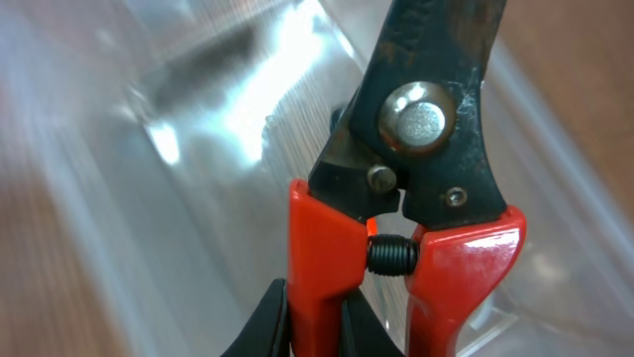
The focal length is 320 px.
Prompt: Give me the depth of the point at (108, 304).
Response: About 212 mm

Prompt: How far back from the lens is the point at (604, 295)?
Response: About 223 mm

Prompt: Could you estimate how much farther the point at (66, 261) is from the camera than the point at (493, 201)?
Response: About 142 mm

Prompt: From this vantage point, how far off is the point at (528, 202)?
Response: About 231 mm

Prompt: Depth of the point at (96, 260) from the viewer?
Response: About 217 mm

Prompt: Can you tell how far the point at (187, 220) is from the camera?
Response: About 222 mm

